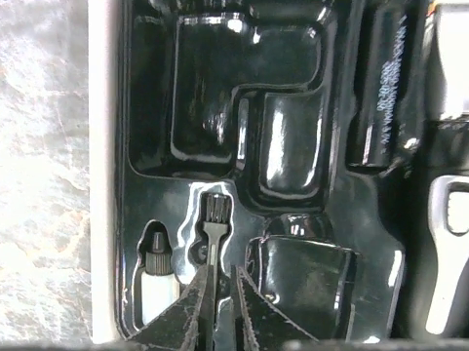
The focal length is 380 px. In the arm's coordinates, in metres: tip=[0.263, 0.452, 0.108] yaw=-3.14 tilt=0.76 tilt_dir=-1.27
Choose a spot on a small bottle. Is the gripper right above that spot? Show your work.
Small bottle: pixel (158, 282)
Going straight down, the gripper lands at: (245, 252)
Gap right in the image ~ -0.046 m
Gap up in the image ~ -0.019 m
Image right, in the arm's axes = (cos(yaw), sin(yaw)) = (cos(-3.14), sin(-3.14)) = (-1.000, -0.002)
Image up, in the arm's axes = (-sin(yaw), cos(yaw)) = (0.002, -1.000)
Move = gap right * image right + gap up * image up = -0.046 * (-1.000, -0.002) + (-0.019) * (0.002, -1.000) = (0.046, 0.019) m
Goal = tip + move = (0.263, 0.452) + (0.046, 0.019) = (0.309, 0.471) m
Distance to move = sqrt(0.046**2 + 0.019**2) = 0.050 m
Lined up (within 0.02 m)? 0.050 >= 0.02, so no
